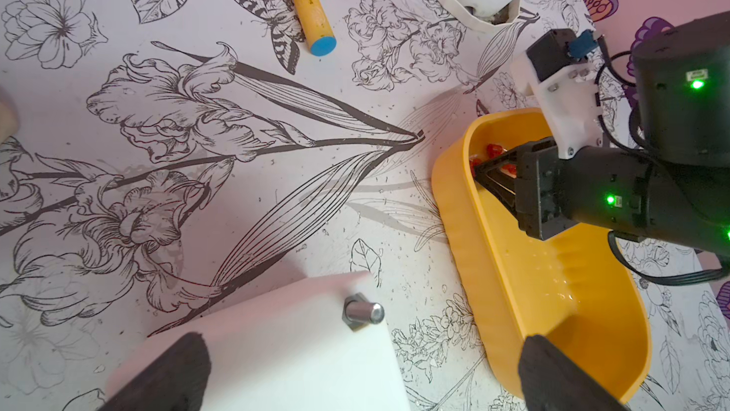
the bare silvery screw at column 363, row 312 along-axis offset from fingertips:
4.2 cm.
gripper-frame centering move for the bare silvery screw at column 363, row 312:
Left 0.1 cm / down 3.4 cm.
